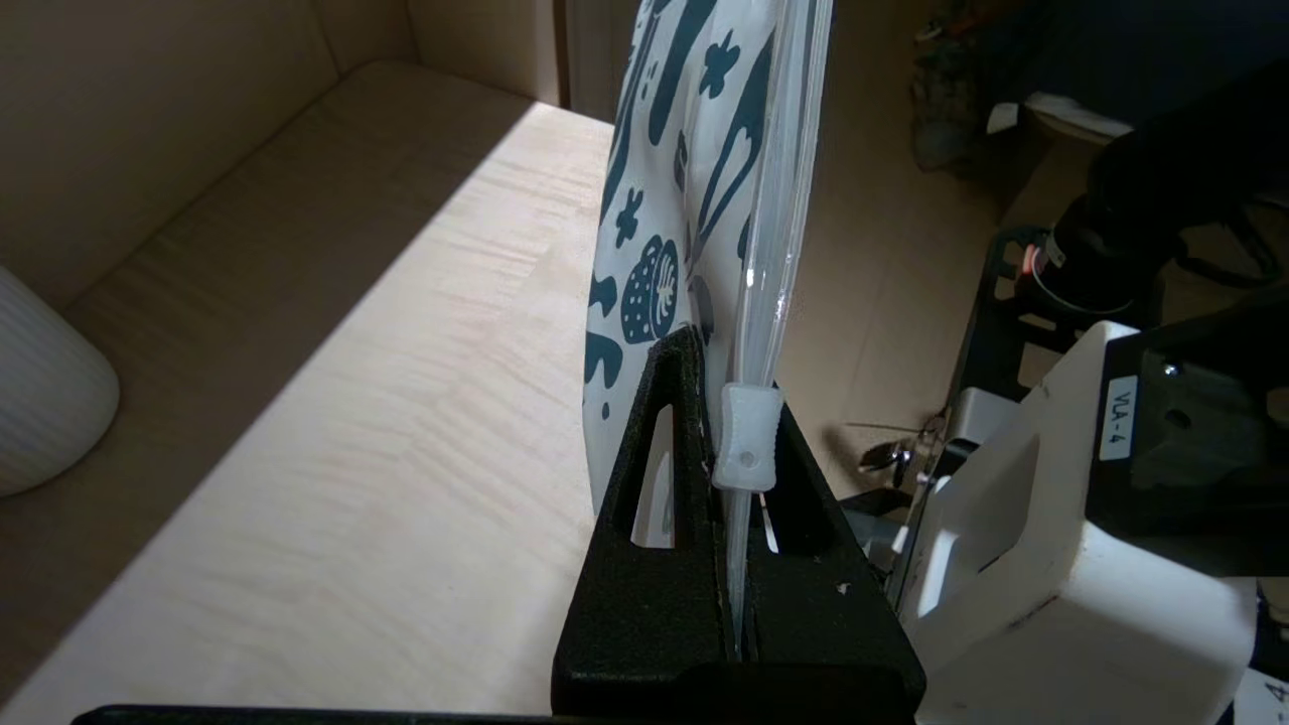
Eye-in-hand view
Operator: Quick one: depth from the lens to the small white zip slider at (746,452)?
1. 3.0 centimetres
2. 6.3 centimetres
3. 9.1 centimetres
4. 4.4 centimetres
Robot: 3.
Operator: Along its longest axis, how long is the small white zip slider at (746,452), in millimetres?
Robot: 15 millimetres
